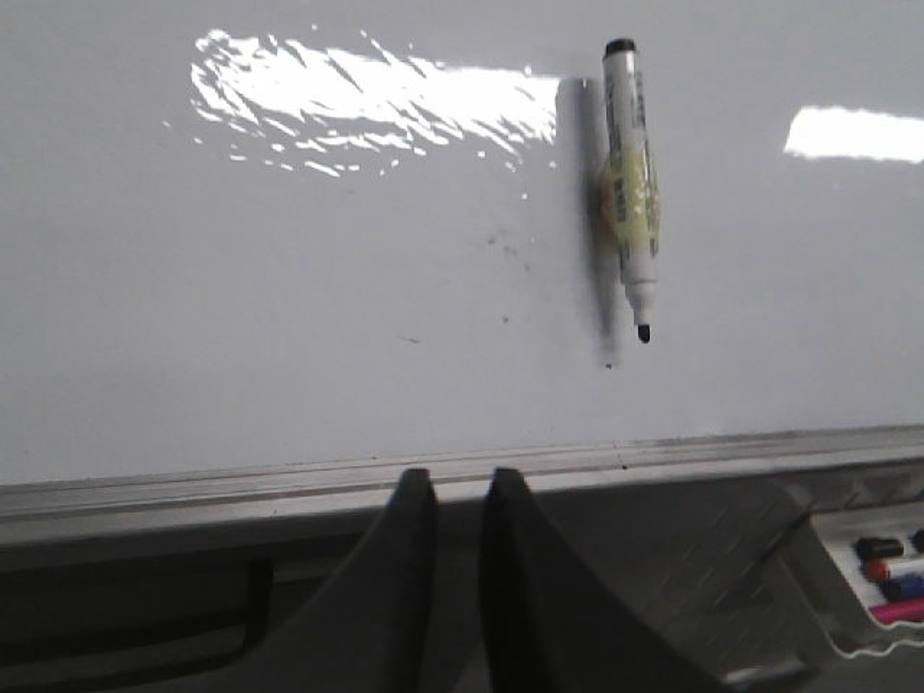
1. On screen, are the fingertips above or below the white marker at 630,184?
The fingertips appear below the white marker at 630,184 in the frame.
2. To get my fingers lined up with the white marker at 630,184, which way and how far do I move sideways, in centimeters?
7.1 centimeters right or so.
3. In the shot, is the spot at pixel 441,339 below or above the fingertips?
In the shot, the spot at pixel 441,339 is above the fingertips.
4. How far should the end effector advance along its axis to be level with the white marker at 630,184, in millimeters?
Looks like 192 millimeters.
